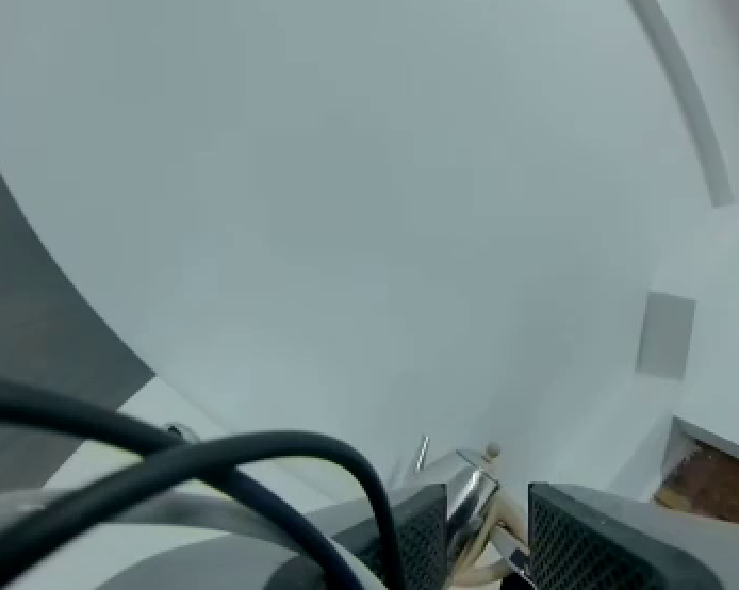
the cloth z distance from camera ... no cloth visible
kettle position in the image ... column 463, row 495
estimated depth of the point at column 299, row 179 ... 0.512 m
